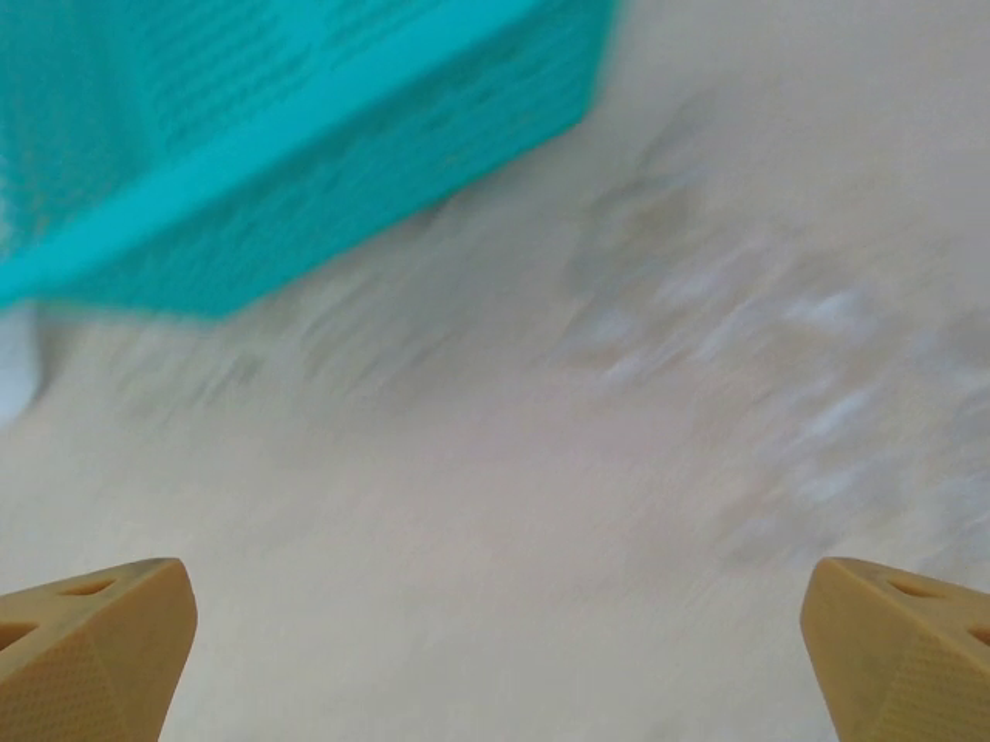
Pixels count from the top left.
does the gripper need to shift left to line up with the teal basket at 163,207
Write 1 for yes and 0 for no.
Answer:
1
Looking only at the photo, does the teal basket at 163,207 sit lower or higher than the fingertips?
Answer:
higher
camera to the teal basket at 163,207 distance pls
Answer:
15 centimeters
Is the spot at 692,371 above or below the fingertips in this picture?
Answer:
above
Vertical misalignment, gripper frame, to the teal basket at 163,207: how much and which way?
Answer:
up 4 centimeters
